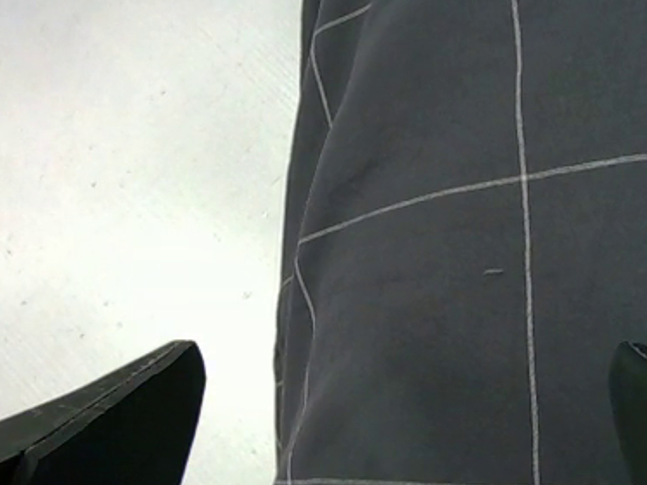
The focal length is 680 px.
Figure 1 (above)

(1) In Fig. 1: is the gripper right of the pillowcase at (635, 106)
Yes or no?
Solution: No.
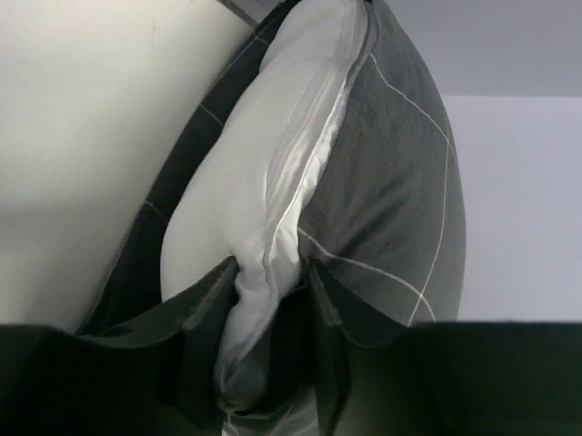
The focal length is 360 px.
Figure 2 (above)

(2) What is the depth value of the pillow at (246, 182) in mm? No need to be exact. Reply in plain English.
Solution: Estimated at 131 millimetres.
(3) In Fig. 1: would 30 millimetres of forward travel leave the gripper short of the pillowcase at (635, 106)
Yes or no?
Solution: Yes.
